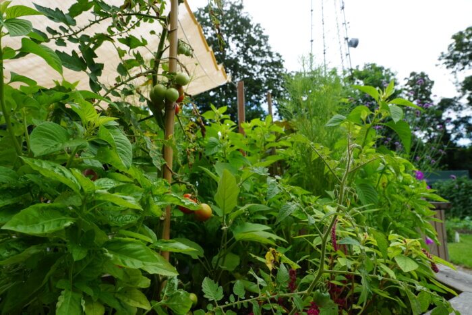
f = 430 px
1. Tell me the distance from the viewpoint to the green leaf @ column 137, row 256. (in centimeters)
roughly 73.7 centimeters
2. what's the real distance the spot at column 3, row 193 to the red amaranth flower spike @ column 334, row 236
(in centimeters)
roughly 71.4 centimeters
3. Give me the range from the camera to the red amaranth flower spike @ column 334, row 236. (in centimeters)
roughly 102.5 centimeters
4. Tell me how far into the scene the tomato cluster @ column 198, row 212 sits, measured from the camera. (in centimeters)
roughly 109.2 centimeters
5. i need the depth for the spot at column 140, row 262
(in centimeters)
roughly 72.9 centimeters
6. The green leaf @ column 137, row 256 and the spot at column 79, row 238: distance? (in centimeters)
roughly 10.8 centimeters
